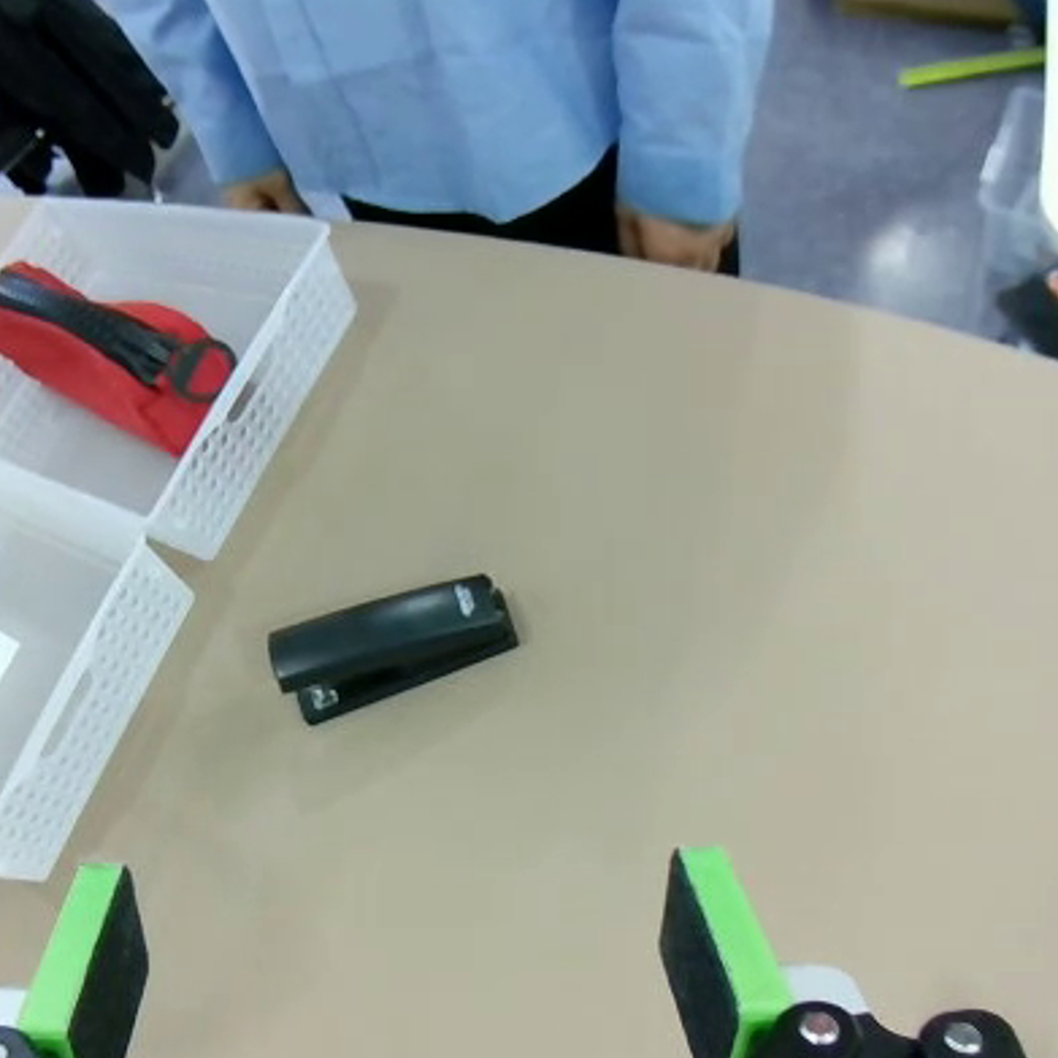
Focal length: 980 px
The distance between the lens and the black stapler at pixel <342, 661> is 46.4cm.
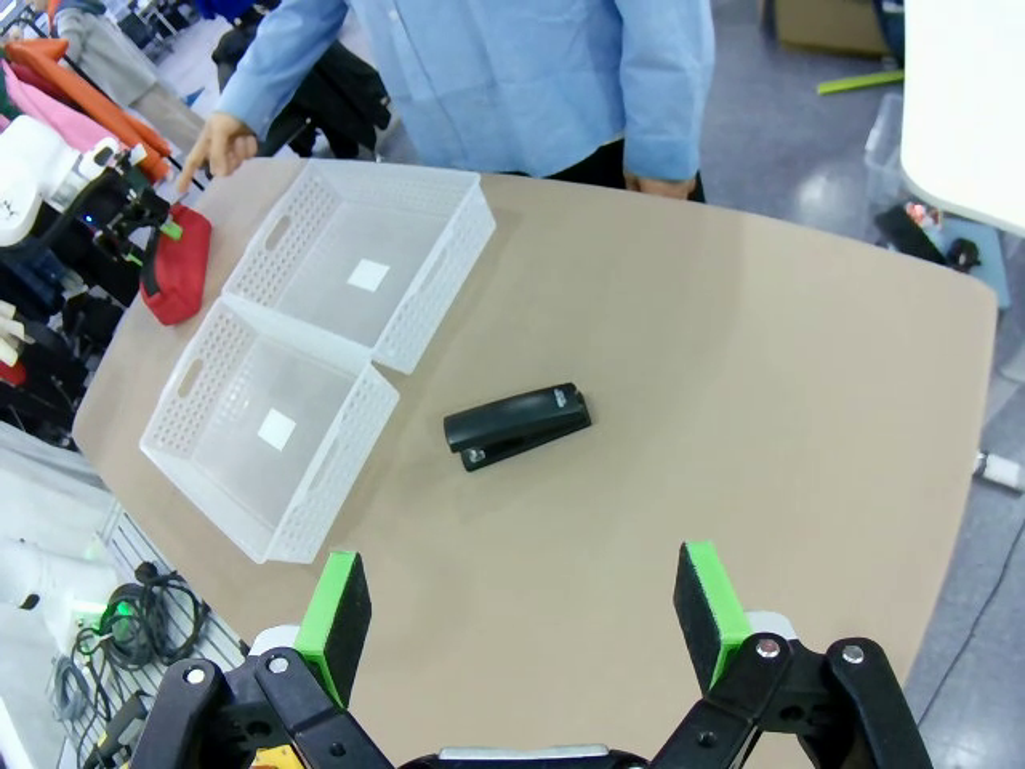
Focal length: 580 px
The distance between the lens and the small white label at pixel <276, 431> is 61.8cm.
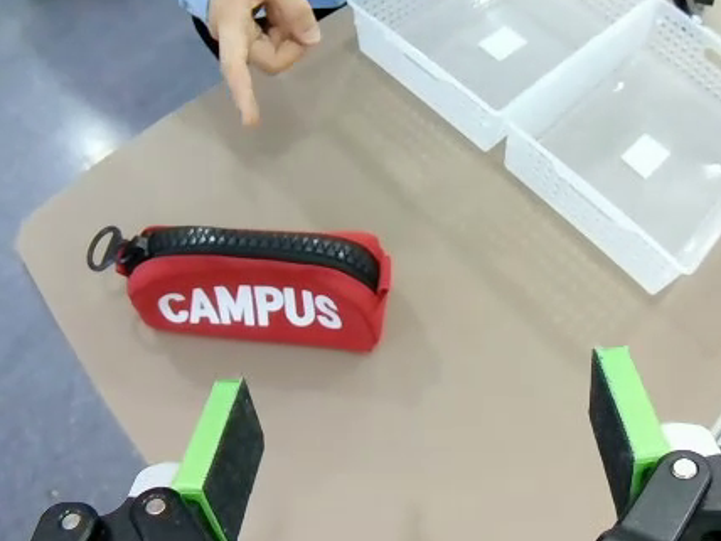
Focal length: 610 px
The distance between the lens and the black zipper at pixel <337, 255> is 43.5cm.
